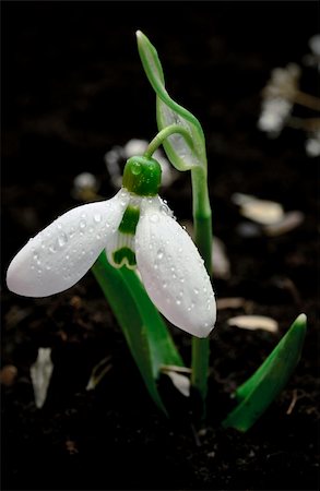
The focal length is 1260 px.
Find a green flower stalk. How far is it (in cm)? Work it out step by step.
Position in the image: (192, 162)
Edge pixels: (140, 31), (205, 394)
Size in the image = sqrt((205 - 140)**2 + (394 - 31)**2) = 369 px
True size ~ 6.4 cm
Distance from the camera = focal length * true size / size in the image = 1260 * 6.4 / 369 = 21.9 cm
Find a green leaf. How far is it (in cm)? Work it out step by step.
Position in the image: (138, 323)
Edge pixels: (104, 252), (166, 414)
Size in the image = sqrt((166 - 104)**2 + (414 - 252)**2) = 173 px
True size ~ 3.2 cm
Distance from the camera = focal length * true size / size in the image = 1260 * 3.2 / 173 = 23.3 cm
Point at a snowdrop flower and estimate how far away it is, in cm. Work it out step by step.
Position in the image: (122, 244)
Edge pixels: (35, 236), (203, 266)
Size in the image = sqrt((203 - 35)**2 + (266 - 236)**2) = 171 px
True size ~ 2.7 cm
Distance from the camera = focal length * true size / size in the image = 1260 * 2.7 / 171 = 19.9 cm
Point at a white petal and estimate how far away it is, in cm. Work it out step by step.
Position in the image: (174, 271)
Edge pixels: (144, 203), (202, 336)
Size in the image = sqrt((202 - 144)**2 + (336 - 203)**2) = 145 px
True size ~ 2.2 cm
Distance from the camera = focal length * true size / size in the image = 1260 * 2.2 / 145 = 19.1 cm
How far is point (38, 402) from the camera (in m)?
0.252
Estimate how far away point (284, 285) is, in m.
0.306
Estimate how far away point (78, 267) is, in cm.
20.0
